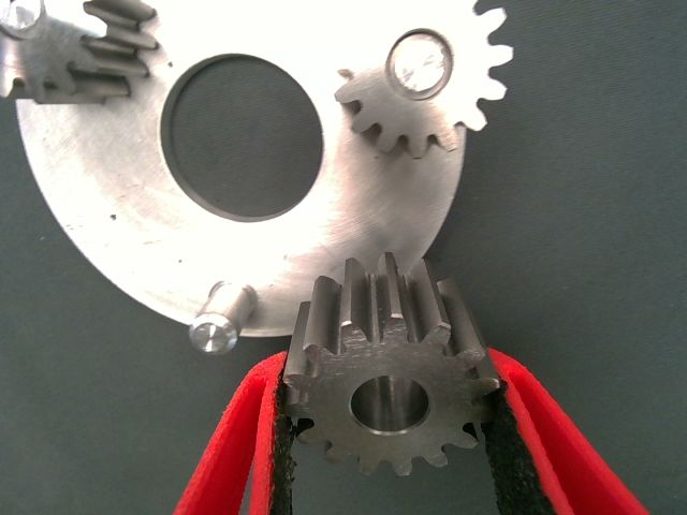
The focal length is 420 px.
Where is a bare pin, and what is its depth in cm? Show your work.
Position in the image: (220, 320)
Endpoints: (203, 306), (240, 327)
Size in the image = √((240 - 203)² + (327 - 306)²) = 43 px
True size ≈ 1.3 cm
Depth = focal length × true size / size in the image = 420 × 1.3 / 43 = 12.7 cm
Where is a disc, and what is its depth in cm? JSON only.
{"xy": [118, 214], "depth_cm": 13.4}
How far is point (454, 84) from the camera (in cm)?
9.6
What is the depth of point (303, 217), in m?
0.134
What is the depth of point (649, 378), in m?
0.163
